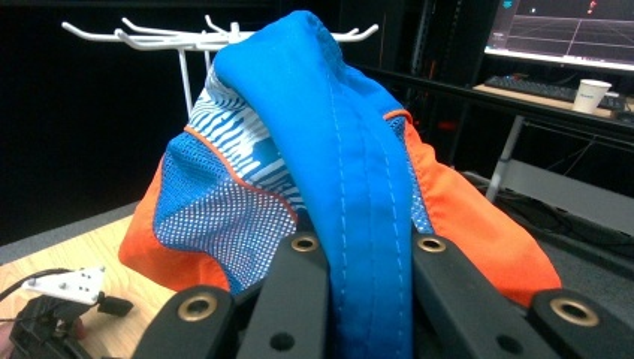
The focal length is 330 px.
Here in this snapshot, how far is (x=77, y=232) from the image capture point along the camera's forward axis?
152.0cm

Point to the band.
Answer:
(359, 187)

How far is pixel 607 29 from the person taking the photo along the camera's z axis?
1.195 meters

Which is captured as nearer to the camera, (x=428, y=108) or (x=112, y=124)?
(x=112, y=124)

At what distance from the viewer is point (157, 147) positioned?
169.4 centimetres

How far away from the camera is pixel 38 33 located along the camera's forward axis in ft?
3.800

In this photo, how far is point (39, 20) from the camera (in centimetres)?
114.2

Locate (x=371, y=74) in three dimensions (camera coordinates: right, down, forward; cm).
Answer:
(22.1, -42.2, 130.5)

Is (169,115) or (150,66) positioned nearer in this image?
(150,66)

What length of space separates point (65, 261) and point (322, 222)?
68.5 cm

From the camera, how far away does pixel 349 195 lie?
0.074m

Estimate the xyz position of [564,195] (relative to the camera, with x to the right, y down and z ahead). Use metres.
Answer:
(1.114, 0.073, 1.449)

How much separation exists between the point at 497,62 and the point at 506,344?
1.899 m

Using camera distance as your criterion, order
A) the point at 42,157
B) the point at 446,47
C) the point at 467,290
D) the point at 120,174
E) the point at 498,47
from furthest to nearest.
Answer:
the point at 446,47
the point at 120,174
the point at 498,47
the point at 42,157
the point at 467,290

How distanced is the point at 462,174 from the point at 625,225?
0.938 metres

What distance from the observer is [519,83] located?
1.319 meters

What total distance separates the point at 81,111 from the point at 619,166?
2376mm

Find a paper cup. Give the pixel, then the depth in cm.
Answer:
[594, 93], 100.3 cm

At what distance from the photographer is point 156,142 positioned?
167.7 centimetres
